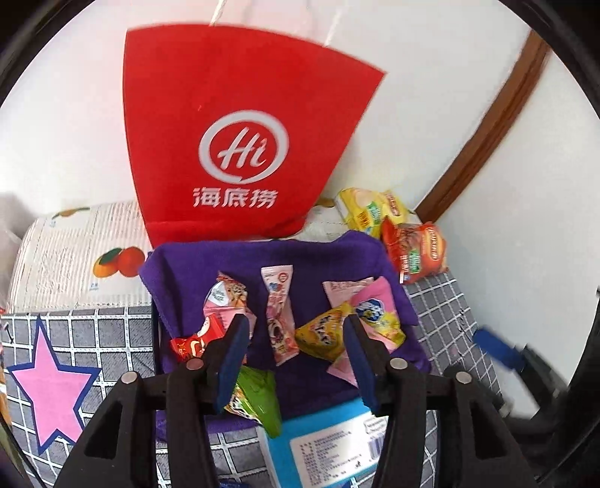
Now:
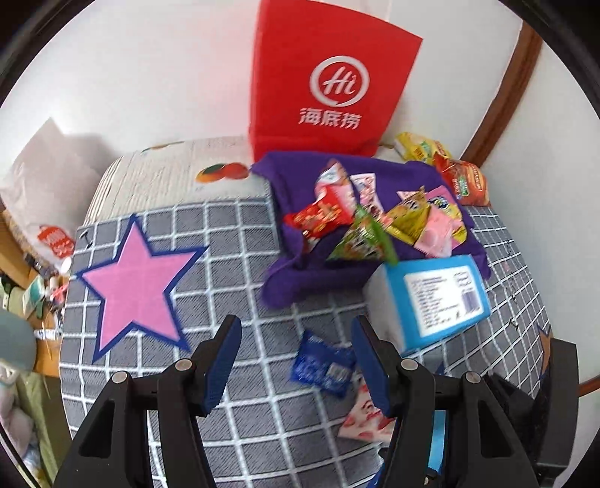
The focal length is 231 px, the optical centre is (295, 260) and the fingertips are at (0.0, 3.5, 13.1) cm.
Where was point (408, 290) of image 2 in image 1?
[293, 456]
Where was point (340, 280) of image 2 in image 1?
[227, 425]
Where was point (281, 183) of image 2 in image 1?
[166, 298]
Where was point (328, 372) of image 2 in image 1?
out of view
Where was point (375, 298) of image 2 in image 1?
[262, 447]
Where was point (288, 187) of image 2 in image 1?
[177, 301]
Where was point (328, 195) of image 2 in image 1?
[213, 326]
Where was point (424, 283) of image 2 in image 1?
[317, 444]
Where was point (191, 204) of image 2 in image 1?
[84, 313]
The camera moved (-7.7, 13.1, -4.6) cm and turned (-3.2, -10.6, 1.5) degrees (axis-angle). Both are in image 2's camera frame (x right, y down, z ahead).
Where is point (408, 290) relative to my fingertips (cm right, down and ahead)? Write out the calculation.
Same point in image 1: (293, 456)
Lens distortion: too large to triangulate
Depth ≈ 19.9 cm
Right of the camera ≈ 10.7 cm
Down from the camera ≈ 2.8 cm
Offset = (right, down, depth) − fingertips = (10.7, 2.8, 19.9) − (0.0, 3.5, 13.1) = (10.7, -0.7, 6.8) cm
Between the fingers? no
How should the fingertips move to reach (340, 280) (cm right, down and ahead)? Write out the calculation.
Same point in image 1: (227, 425)
Lens distortion: too large to triangulate
Depth ≈ 22.6 cm
Right of the camera = (x − centre x) × depth / focal length = (340 − 295) × 22.6 / 231 = 4.4 cm
Down from the camera = (y − centre y) × depth / focal length = (280 − 260) × 22.6 / 231 = 2.0 cm
Offset = (right, down, depth) − fingertips = (4.4, 2.0, 22.6) − (0.0, 3.5, 13.1) = (4.4, -1.5, 9.5) cm
Between the fingers? no
